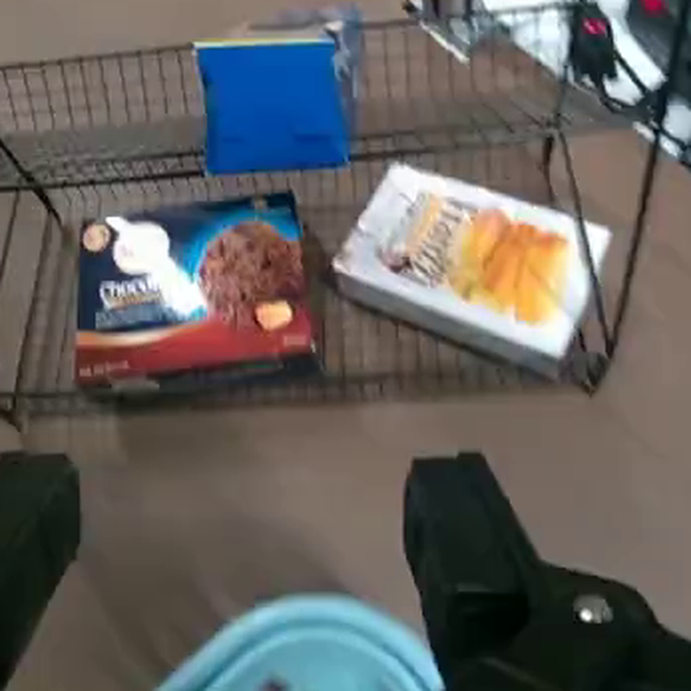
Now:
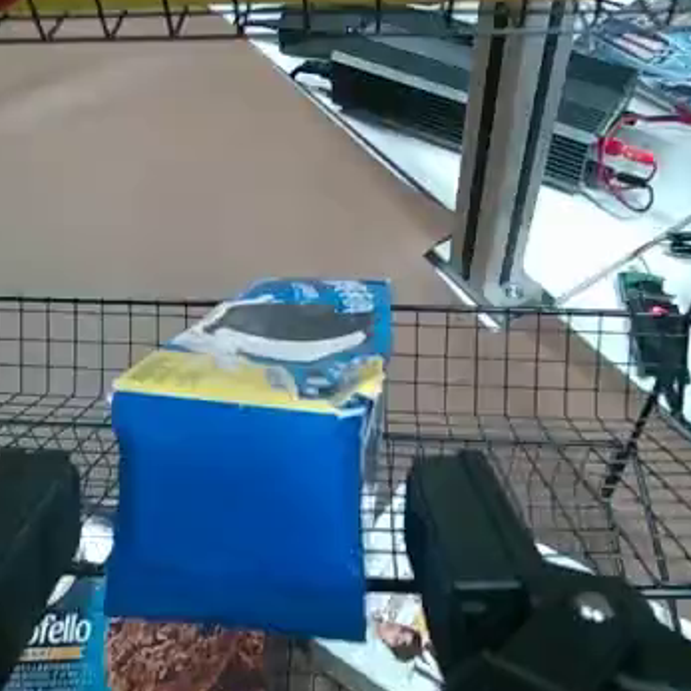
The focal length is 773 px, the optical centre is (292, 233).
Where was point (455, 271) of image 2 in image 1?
[427, 13]
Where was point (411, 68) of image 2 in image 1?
out of view
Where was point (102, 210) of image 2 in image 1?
[130, 5]
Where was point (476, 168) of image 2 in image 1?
out of view
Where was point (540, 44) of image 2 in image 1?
out of view
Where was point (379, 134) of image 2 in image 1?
out of view
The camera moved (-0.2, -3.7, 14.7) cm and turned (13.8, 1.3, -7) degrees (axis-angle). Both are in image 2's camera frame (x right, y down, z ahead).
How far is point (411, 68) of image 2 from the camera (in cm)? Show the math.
Same point in image 1: out of view, so can't triangulate
Depth by eye ≈ 66.7 cm
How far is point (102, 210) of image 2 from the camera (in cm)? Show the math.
Same point in image 1: (130, 5)
Lens distortion: small
Corrected for the turn = (130, 5) rotated by (-13.8, -1.3, 7) degrees = (136, 178)
Parallax in x = 136 - 102 = 34 px
Pixels from centre = 136 - 292 = -156 px
Depth = (focal length * move right - pixels from centre * move ahead) / parallax = (773 * (-0.2) - (-156) * 14.7) / 34 = (-154.6 - (-2293.2)) / 34 = 2138.6 / 34 = 62.9 cm
